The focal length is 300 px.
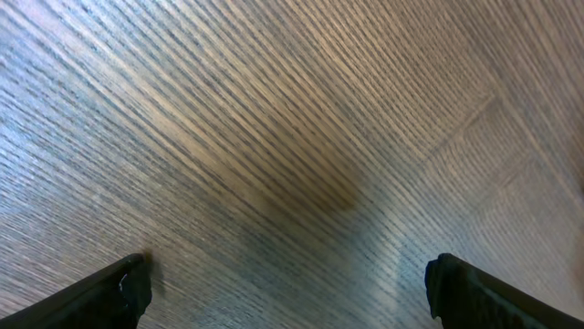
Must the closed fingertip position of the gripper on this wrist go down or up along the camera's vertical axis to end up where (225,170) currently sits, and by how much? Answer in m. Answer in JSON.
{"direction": "up", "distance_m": 0.032}

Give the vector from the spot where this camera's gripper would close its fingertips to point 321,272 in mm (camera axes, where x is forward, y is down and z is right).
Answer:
(22, 9, 12)

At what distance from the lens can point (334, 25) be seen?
9.5cm

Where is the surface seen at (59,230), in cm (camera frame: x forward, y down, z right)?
(9.1, 2.0, -7.2)

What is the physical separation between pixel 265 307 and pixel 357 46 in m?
0.102

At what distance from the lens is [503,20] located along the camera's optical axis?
108mm

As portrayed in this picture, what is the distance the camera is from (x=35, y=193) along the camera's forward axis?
0.087 metres

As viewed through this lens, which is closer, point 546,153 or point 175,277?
point 175,277

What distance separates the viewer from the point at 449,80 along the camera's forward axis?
0.358 ft

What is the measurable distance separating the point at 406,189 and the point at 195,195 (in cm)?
7.9

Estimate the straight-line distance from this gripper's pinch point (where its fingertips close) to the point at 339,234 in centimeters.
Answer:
2.8

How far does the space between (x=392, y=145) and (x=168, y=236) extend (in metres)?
0.086

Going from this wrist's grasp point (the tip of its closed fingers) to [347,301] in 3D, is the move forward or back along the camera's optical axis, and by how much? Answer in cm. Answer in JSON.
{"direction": "forward", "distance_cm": 2.9}

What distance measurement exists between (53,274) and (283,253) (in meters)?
0.075

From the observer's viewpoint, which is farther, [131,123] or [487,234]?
[487,234]

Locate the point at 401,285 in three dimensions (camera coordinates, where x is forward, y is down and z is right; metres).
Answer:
(0.129, 0.052, 0.047)

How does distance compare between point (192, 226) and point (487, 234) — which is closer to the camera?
point (192, 226)

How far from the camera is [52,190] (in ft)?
0.287

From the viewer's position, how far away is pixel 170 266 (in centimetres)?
10.2

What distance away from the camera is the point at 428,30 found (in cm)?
10.2

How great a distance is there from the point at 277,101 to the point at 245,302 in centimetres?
7.6

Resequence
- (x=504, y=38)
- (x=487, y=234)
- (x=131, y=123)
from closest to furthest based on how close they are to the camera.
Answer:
(x=131, y=123) < (x=504, y=38) < (x=487, y=234)

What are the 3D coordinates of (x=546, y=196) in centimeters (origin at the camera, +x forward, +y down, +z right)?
(13.6, 1.5, 11.7)

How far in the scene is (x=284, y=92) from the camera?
9.6 cm

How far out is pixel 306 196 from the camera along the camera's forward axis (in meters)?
0.107

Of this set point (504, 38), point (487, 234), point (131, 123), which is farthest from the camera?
point (487, 234)

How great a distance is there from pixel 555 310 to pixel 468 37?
0.294 feet
